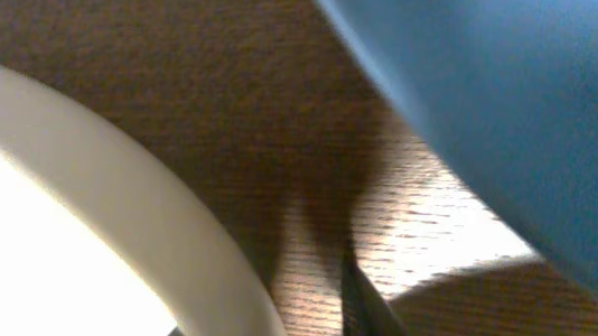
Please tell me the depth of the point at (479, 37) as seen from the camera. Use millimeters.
70mm
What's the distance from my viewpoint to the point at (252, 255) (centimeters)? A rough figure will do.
10cm
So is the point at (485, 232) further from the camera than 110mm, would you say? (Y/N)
N
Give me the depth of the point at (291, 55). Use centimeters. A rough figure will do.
8cm
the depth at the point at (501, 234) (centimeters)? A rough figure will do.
9cm
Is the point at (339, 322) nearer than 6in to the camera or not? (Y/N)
Y
